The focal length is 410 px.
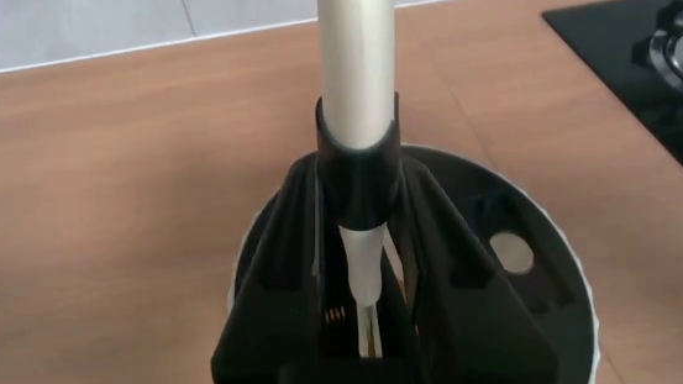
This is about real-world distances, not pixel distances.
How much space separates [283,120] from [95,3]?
305mm

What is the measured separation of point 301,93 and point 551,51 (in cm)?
36.1

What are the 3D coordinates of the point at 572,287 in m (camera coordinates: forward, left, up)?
(0.163, -0.093, -0.038)

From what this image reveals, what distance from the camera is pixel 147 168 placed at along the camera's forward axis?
0.456 m

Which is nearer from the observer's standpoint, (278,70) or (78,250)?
(78,250)

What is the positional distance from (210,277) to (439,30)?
47.1 cm

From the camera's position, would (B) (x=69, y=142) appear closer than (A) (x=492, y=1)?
Yes

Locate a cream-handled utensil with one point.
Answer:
(355, 46)

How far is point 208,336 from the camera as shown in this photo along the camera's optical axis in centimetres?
35.7

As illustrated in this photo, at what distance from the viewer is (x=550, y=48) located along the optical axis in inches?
22.59

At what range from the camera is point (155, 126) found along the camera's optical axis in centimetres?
49.3

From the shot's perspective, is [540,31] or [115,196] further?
[540,31]

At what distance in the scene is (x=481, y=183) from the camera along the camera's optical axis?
200 millimetres

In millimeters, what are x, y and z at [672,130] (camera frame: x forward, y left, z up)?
(438, -360, 67)

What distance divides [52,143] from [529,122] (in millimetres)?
593

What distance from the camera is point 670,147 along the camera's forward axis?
0.431m

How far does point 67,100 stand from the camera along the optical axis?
0.510 metres

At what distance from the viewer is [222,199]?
439 mm
